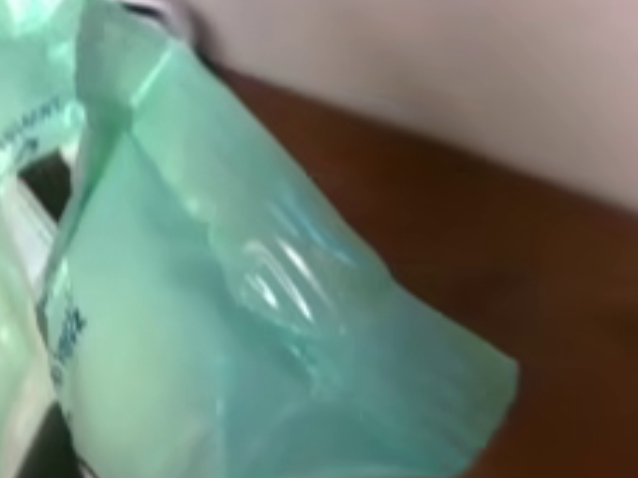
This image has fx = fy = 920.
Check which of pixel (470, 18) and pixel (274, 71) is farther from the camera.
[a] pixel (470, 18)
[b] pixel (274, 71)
b
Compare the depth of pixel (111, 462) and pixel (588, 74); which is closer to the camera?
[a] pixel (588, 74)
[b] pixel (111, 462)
b
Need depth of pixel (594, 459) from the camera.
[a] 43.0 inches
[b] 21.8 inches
b
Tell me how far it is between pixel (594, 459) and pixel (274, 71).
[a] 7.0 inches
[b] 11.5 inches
b
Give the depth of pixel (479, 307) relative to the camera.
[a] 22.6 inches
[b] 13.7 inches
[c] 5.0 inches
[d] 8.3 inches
a
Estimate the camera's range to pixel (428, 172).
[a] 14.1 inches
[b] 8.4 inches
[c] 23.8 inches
c
